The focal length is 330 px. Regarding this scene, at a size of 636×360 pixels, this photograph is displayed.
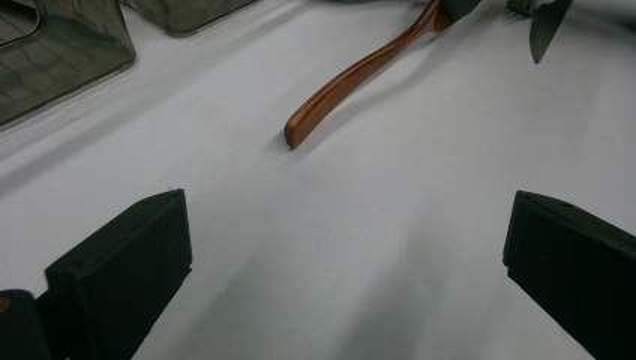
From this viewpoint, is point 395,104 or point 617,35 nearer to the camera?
point 395,104

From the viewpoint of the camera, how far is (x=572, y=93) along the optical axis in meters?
0.217

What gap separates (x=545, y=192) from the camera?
6.39 inches

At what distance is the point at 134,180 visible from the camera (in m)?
0.136

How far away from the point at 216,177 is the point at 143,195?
30 mm

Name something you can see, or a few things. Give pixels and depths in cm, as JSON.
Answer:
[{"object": "wooden spoon", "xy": [353, 74], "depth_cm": 17.7}]

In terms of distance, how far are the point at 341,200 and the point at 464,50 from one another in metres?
0.161

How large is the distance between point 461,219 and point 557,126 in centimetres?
10.5

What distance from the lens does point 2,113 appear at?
0.448ft

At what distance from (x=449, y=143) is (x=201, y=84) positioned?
13.6 centimetres

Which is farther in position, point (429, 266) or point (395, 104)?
point (395, 104)

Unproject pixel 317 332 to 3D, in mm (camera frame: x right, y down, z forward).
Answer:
(0, 52, 112)

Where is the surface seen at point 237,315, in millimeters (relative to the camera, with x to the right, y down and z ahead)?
(-28, 47, 112)

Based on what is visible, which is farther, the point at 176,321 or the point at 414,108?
the point at 414,108

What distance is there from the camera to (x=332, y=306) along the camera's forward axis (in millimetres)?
117

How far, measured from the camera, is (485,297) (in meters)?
0.127

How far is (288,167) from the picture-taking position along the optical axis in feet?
0.494

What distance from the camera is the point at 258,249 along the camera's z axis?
126 millimetres
